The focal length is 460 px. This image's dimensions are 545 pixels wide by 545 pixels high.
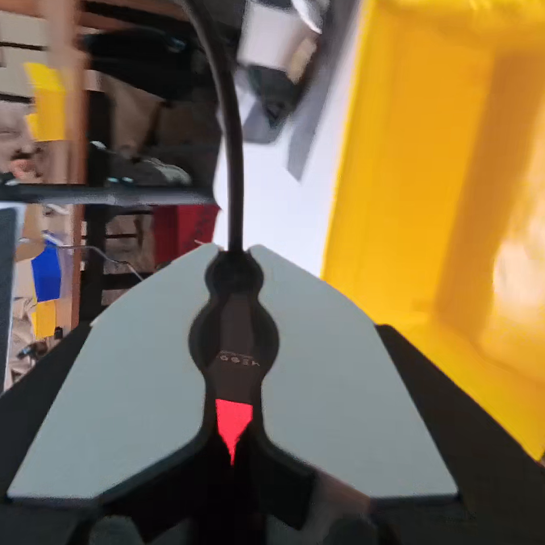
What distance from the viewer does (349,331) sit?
0.094m

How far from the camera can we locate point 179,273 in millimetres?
109

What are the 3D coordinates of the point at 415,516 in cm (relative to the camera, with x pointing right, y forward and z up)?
(1.9, 6.2, -3.3)

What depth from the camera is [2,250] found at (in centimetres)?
42.7

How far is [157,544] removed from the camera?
27.5cm

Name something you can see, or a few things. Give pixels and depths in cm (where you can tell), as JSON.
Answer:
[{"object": "black HDMI cable", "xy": [205, 22]}, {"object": "yellow bin", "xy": [459, 122], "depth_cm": 31.0}]

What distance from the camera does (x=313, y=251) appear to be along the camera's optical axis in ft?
1.573

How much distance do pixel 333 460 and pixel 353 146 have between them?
0.772 feet

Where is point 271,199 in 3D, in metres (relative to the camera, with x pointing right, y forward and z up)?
(-0.005, 0.542, 0.082)

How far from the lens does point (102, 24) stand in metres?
1.849

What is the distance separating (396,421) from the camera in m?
0.075

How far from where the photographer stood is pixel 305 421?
7.4 centimetres
